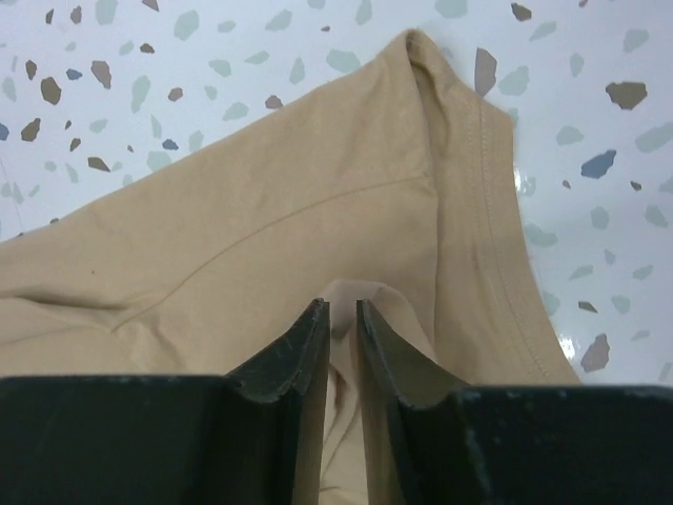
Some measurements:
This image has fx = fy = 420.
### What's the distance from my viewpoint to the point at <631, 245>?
219 millimeters

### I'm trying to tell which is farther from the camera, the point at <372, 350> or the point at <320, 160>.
The point at <320, 160>

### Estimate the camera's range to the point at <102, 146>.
270 millimeters

